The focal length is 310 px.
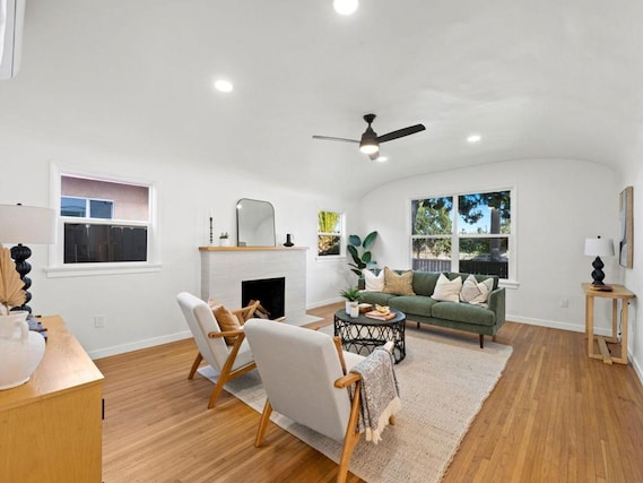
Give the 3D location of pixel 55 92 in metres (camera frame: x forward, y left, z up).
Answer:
(2.65, 2.28, 1.28)

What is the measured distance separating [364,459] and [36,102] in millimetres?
3881

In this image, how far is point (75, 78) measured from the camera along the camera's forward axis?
2516 millimetres

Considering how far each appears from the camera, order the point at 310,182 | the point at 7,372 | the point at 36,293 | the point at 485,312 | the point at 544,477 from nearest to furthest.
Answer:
the point at 7,372, the point at 544,477, the point at 36,293, the point at 485,312, the point at 310,182

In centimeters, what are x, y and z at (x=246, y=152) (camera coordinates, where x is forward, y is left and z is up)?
(419, 102, 122)

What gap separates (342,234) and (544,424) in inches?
200

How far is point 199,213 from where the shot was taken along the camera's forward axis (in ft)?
14.4

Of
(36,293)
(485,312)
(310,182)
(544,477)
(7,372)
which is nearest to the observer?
(7,372)

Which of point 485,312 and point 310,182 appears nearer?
point 485,312

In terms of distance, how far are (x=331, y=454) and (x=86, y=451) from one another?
134cm

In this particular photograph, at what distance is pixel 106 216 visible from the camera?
12.1ft

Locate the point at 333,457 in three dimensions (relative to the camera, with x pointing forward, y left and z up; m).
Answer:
(1.92, -0.08, -1.36)

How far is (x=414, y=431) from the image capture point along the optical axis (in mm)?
2171

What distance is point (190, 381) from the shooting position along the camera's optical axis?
9.65 ft

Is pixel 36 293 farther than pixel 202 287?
No

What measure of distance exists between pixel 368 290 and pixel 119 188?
3884mm

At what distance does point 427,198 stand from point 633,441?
4.74 metres

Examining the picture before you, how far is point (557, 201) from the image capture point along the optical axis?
15.7 ft

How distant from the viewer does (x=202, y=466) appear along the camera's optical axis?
185 cm

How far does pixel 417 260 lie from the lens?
6414mm

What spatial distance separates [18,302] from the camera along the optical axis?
130 cm

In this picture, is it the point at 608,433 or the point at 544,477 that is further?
the point at 608,433

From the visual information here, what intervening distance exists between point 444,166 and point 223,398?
5.05 metres
